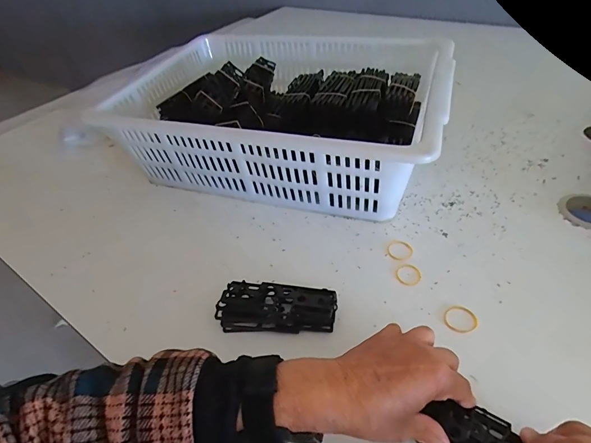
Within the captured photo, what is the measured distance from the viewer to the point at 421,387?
252 mm

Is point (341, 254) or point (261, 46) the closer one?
point (341, 254)

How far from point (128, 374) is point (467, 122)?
677 mm

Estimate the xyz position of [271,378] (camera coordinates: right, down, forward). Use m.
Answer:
(-0.016, 0.107, 0.248)

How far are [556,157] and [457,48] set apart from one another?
0.894m

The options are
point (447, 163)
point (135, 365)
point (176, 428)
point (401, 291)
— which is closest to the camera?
point (176, 428)

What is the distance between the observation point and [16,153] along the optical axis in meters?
0.879

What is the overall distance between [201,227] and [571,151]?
0.598 m

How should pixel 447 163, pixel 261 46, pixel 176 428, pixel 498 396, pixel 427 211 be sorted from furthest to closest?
pixel 261 46 > pixel 447 163 > pixel 427 211 > pixel 498 396 > pixel 176 428

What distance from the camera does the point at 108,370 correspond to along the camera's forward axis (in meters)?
0.268

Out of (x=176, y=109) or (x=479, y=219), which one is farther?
(x=176, y=109)

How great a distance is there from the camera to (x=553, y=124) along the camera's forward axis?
2.120 ft

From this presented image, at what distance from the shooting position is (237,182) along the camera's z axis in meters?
0.541

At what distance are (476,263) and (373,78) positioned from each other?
350mm

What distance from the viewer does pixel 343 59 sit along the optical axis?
68.7 centimetres

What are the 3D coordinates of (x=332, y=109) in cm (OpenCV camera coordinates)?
(5.7, -17.6, 57.1)

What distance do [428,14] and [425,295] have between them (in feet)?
4.059

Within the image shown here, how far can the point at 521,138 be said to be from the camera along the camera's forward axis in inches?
24.62

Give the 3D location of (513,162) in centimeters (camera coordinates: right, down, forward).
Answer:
(34.6, -9.3, 58.1)

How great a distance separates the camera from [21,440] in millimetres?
227

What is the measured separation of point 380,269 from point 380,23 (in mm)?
1229

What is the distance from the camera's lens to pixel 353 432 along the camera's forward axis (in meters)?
0.239

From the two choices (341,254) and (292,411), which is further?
(341,254)
